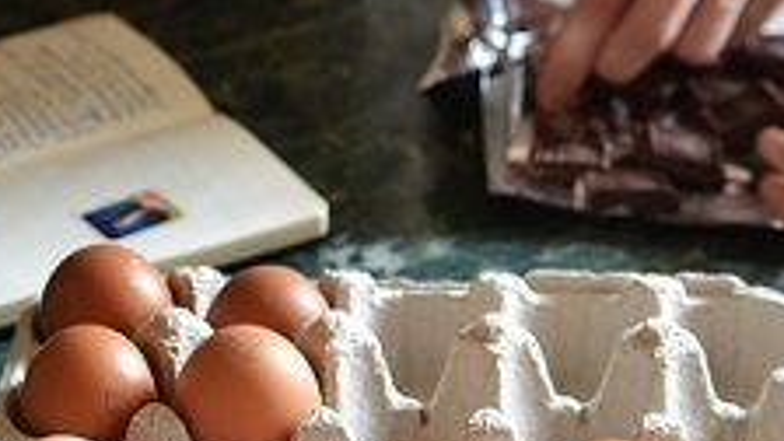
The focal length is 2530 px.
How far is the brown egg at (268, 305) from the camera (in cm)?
117.3
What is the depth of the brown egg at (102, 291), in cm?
117.0
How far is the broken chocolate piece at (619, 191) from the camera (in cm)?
139.2
